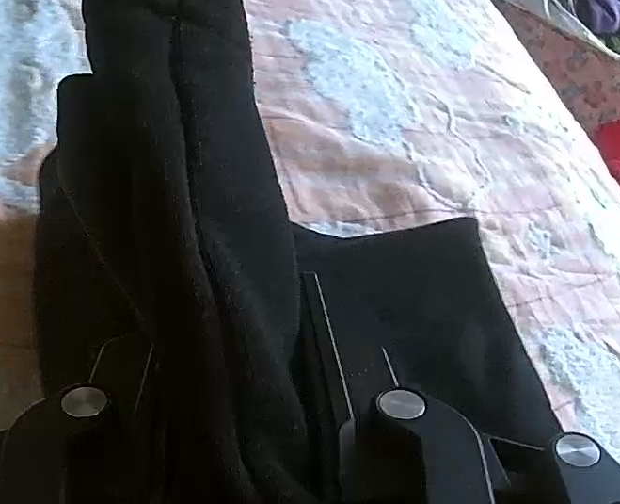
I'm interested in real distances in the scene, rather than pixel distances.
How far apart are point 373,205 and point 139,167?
272 millimetres

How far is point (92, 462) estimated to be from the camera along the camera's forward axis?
75 millimetres

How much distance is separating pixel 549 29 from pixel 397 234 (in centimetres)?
119.0

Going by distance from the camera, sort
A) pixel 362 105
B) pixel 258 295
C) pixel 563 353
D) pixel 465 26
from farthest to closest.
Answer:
pixel 465 26 → pixel 362 105 → pixel 563 353 → pixel 258 295

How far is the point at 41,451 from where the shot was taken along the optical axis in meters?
0.070

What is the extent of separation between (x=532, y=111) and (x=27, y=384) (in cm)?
49.7

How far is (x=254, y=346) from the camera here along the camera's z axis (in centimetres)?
9.3

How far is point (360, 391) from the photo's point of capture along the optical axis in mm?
92

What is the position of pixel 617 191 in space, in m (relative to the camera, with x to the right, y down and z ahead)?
(0.315, -0.049, 0.530)

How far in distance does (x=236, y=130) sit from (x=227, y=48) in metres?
0.018

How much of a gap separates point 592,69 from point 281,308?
4.656 feet

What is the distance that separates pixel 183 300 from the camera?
94 mm

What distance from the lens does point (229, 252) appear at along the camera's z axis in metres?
0.100

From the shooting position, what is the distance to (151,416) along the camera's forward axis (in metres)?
0.084

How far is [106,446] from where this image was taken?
3.07 inches

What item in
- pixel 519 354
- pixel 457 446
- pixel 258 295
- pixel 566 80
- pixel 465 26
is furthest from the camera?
pixel 566 80

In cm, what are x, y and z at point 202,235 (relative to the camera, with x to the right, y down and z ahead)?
(-1.8, -0.3, 9.8)

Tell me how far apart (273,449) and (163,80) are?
0.069 m

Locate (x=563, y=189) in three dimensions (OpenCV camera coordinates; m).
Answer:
(0.221, -0.046, 0.469)

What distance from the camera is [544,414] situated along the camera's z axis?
0.281 meters

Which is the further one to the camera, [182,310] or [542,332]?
[542,332]

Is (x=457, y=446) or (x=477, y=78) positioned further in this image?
(x=477, y=78)

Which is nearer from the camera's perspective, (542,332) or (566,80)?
(542,332)
